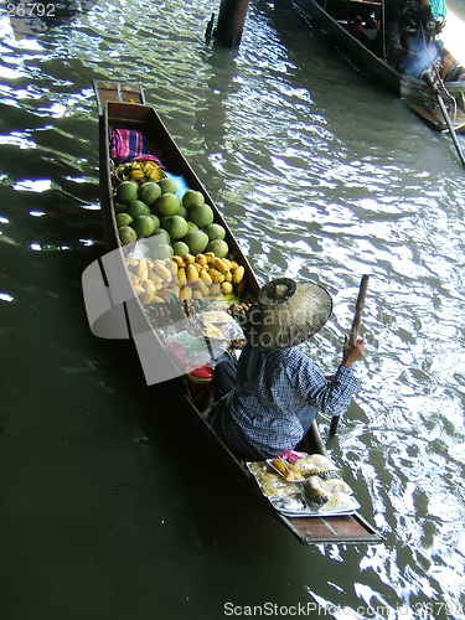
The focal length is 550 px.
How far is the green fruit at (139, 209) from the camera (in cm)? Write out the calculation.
Opposite edges: (127, 212), (148, 206)
Physical size: about 17.6 cm
Apparent size = sqrt((148 - 127)^2 + (212 - 206)^2) = 22 px
Distance from the camera = focal length * physical size / apparent size = 550 * 17.6 / 22 = 440.0 cm
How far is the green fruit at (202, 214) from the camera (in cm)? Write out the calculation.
Opposite edges: (190, 221), (211, 209)
Physical size: about 20.7 cm
Apparent size = sqrt((211 - 190)^2 + (221 - 209)^2) = 24 px
Distance from the camera = focal length * physical size / apparent size = 550 * 20.7 / 24 = 474.4 cm
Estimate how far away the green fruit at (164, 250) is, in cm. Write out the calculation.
Opposite edges: (154, 251), (172, 251)
Physical size: about 14.9 cm
Apparent size = 172 - 154 = 18 px
Distance from the camera = focal length * physical size / apparent size = 550 * 14.9 / 18 = 455.3 cm
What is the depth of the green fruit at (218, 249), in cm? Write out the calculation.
Opposite edges: (206, 250), (228, 250)
Physical size: about 18.7 cm
Apparent size = 228 - 206 = 22 px
Distance from the camera = focal length * physical size / apparent size = 550 * 18.7 / 22 = 467.5 cm
